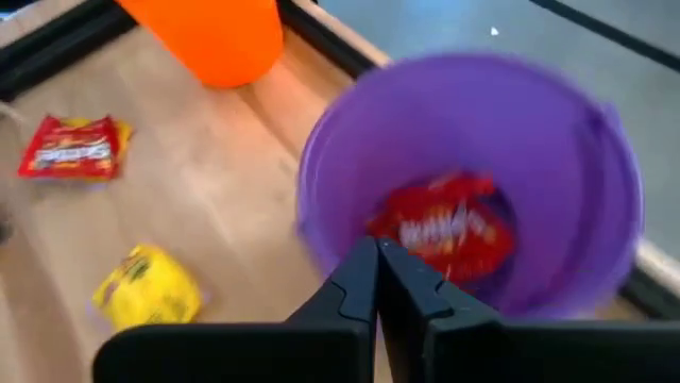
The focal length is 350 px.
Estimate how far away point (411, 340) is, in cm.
6.9
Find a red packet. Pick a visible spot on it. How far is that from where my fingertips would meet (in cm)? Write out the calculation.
Where the fingertips would meet: pixel (380, 250), depth: about 10.9 cm
Red packet: pixel (446, 230), depth: about 22.9 cm
Forward = object depth - fingertip depth = 22.9 - 10.9 = 12.0 cm
Right of the fingertips: about 5.6 cm
Down from the fingertips: about 0.7 cm
Distance = sqrt(forward^2 + right^2 + down^2) = sqrt(12.0^2 + 5.6^2 + 0.7^2) = 13.3 cm
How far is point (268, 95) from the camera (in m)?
0.349
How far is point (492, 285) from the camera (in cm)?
22.3
